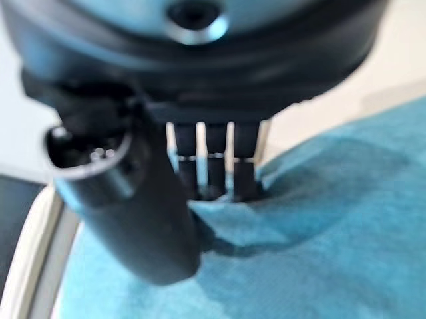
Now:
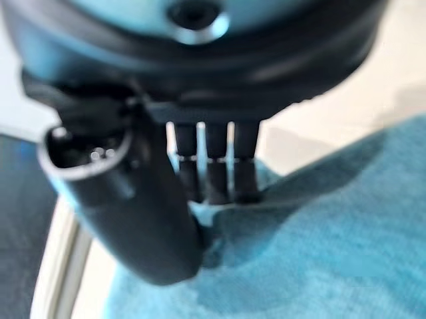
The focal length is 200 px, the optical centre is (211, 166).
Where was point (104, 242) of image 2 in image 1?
on the gripper
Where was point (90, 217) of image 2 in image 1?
on the gripper
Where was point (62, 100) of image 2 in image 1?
on the gripper
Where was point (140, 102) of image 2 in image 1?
on the gripper
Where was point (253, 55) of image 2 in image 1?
on the gripper
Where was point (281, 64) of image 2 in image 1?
on the gripper
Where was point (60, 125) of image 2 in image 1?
on the gripper
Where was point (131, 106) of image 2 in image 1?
on the gripper
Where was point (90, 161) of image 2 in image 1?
on the gripper
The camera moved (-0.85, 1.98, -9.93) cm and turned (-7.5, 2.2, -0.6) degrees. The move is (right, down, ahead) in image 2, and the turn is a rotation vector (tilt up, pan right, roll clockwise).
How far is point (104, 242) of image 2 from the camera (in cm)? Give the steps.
Same point in image 1: it moves with the camera, so can't triangulate
Depth ≈ 7.1 cm
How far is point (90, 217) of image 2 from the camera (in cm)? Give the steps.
Same point in image 1: it moves with the camera, so can't triangulate
Depth ≈ 6.2 cm
